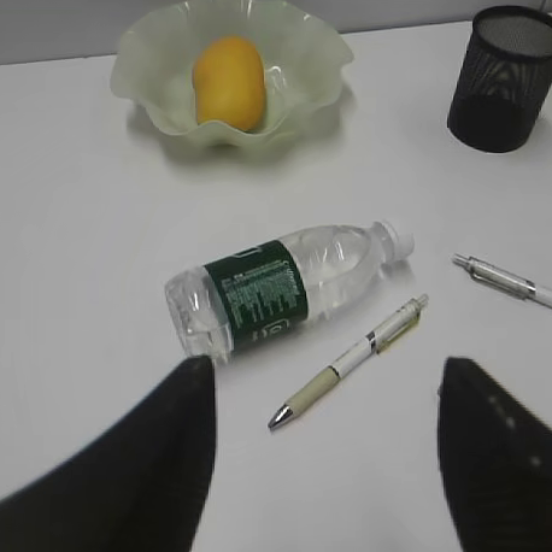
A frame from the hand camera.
**how far is the hand from the pen at the finger tips**
27.7 cm

**Align with the bottle: left or right?**
Left

**Forward distance along the tool axis, fingertips to the bottle?**
24.1 cm

